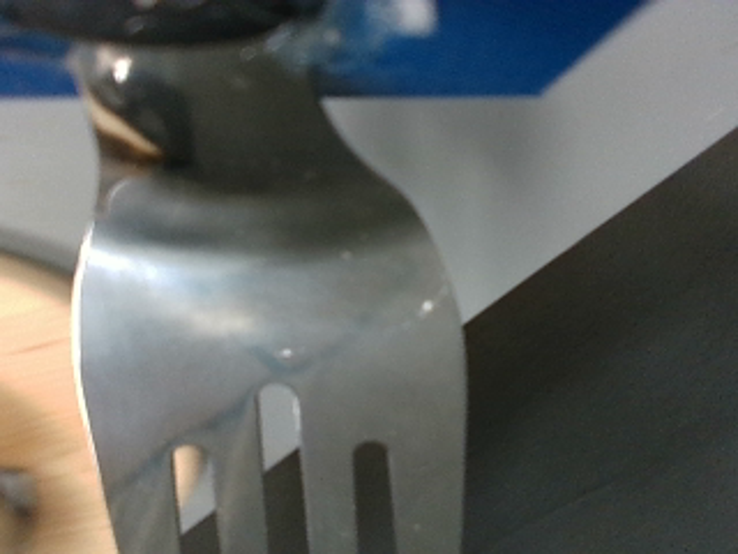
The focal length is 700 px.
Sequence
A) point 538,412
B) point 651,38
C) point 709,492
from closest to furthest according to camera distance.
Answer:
point 651,38, point 709,492, point 538,412

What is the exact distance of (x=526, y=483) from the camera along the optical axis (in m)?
0.317

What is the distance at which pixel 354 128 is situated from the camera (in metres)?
0.144

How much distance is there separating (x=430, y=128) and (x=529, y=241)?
37mm

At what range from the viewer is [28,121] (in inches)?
5.45

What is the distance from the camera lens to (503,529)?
0.310 metres

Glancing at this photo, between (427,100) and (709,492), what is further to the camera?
(709,492)

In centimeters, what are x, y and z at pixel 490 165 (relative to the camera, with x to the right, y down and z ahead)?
(2.4, -2.3, 15.1)

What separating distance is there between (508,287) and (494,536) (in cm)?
18.1

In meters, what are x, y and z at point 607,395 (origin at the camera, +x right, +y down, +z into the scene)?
(0.103, 0.055, 0.321)

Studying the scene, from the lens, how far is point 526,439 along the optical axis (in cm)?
32.9

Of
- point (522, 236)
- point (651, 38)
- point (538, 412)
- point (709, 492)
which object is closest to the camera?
point (651, 38)

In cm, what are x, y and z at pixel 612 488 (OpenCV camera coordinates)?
(9.6, 8.9, 29.5)

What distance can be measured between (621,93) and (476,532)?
22.9 centimetres

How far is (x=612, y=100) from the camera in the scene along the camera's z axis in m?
0.145

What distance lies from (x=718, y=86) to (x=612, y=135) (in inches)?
0.88

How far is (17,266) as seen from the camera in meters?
0.146

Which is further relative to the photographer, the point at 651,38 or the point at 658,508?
the point at 658,508

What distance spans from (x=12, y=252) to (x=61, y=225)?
0.51 inches

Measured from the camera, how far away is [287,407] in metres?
0.187

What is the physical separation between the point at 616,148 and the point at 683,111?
0.015m

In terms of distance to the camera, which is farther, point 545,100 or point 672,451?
point 672,451

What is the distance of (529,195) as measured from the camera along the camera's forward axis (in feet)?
0.513
